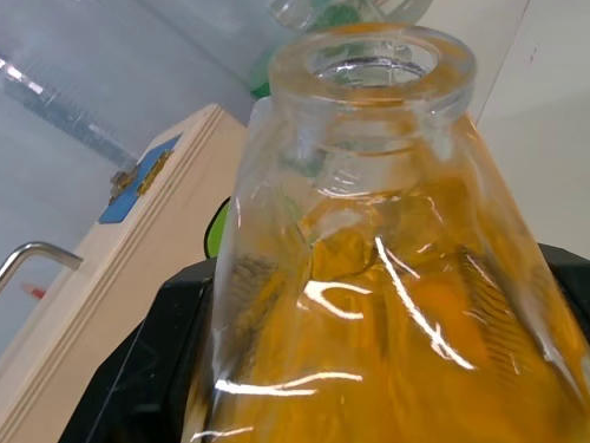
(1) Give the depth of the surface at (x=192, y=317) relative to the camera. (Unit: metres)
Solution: 0.067 m
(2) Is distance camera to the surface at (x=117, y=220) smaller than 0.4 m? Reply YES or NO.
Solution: YES
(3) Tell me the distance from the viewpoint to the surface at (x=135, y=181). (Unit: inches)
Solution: 10.8 in
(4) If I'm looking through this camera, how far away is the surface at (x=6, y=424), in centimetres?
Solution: 19.7 cm
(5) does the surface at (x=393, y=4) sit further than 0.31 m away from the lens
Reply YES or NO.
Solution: YES
